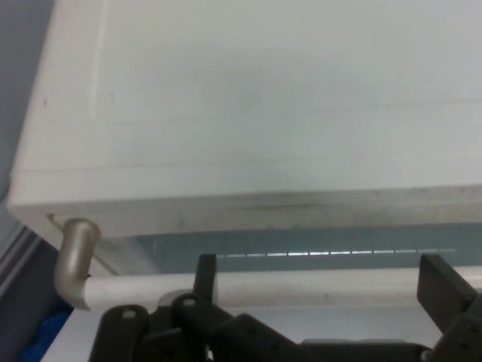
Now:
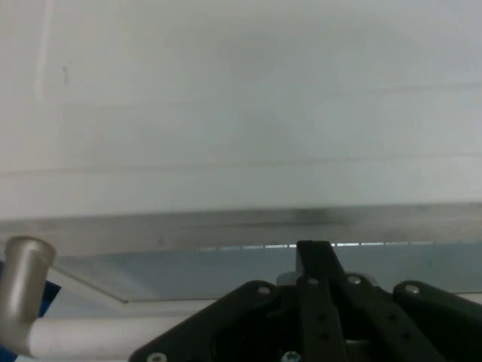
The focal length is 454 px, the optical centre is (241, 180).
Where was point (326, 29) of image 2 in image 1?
[307, 64]
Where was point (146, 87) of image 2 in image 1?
[172, 106]
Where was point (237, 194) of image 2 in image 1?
[240, 183]
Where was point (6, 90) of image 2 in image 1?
[67, 109]
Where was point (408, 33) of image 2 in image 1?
[368, 67]
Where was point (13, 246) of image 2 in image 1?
[70, 225]
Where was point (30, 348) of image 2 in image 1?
[84, 298]
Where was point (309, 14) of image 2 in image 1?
[294, 53]
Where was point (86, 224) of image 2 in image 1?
[127, 206]
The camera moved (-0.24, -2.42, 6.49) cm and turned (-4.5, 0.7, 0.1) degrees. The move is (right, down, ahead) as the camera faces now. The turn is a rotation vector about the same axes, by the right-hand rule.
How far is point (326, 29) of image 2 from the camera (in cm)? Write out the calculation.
Match in image 1: (307, 64)
Lens distortion: small
Corrected for the turn = (307, 64) rotated by (4.5, -0.7, -0.1) degrees = (303, 25)
Disparity in x = 303 − 326 = -23 px
Pixels from centre = 303 − 241 = 62 px
Depth = (focal length × move right − pixels from centre × move ahead) / disparity = (454 × (-0.24) − 62 × 6.49) / (-23) = (-108.96 − 402.38) / (-23) = -511.34 / (-23) = 22.2 cm
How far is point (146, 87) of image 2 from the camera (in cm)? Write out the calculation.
Match in image 1: (172, 106)
Lens distortion: small
Corrected for the turn = (172, 106) rotated by (4.5, -0.7, -0.1) degrees = (165, 69)
Disparity in x = 165 − 146 = 19 px
Pixels from centre = 165 − 241 = -76 px
Depth = (focal length × move right − pixels from centre × move ahead) / disparity = (454 × (-0.24) − (-76) × 6.49) / 19 = (-108.96 − (-493.24)) / 19 = 384.28 / 19 = 20.2 cm
